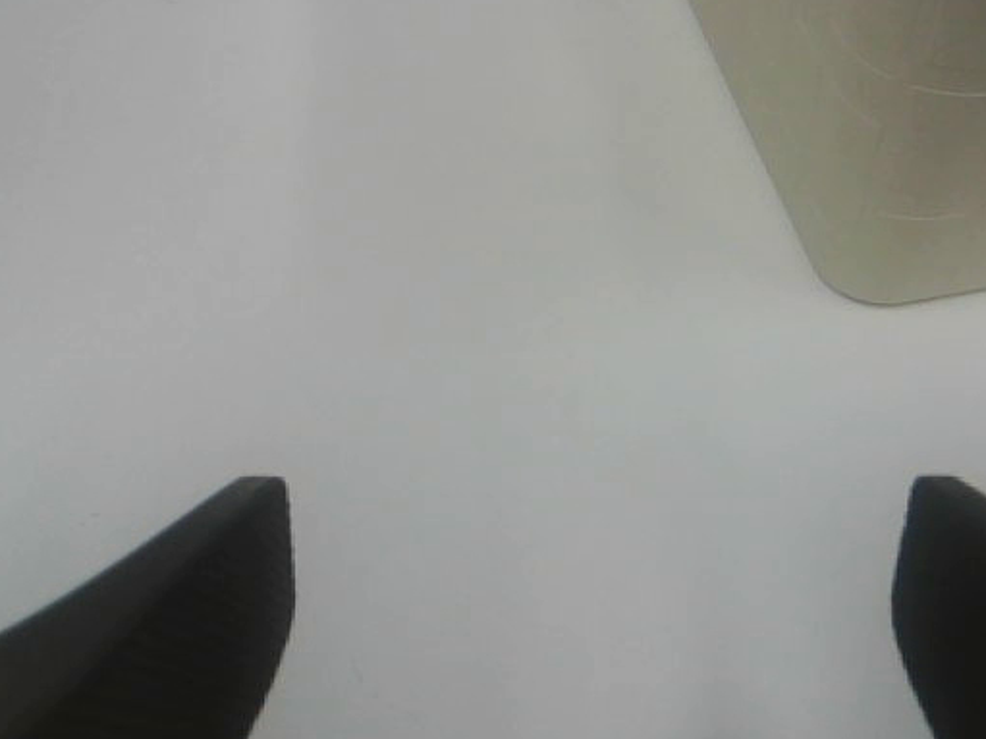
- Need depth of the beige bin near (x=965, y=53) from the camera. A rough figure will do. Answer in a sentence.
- The beige bin sits 32 centimeters from the camera.
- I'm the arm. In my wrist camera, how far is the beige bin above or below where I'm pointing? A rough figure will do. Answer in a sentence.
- Seen from the wrist camera, the beige bin sits off the gripper axis vertically, at 3 centimeters up.
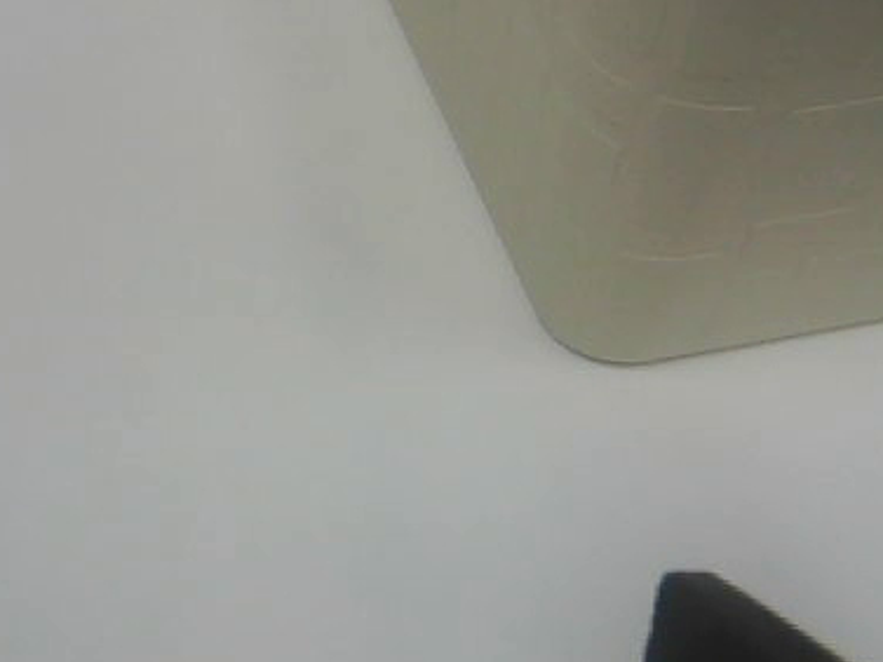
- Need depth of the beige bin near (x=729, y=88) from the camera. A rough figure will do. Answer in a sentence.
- The beige bin sits 33 centimeters from the camera.
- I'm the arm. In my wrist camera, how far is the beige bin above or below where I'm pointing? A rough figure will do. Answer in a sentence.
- Seen from the wrist camera, the beige bin sits off the gripper axis vertically, at 2 centimeters up.
